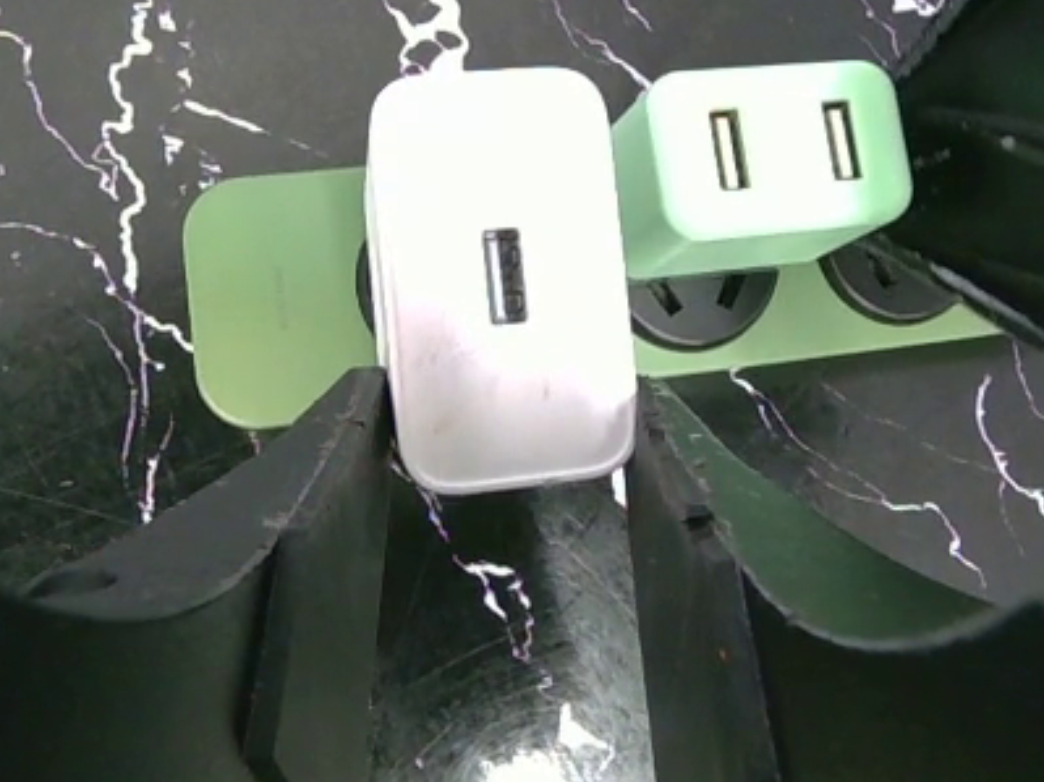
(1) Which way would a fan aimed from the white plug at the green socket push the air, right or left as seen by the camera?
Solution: left
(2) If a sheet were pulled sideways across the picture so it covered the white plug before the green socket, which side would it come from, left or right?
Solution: right
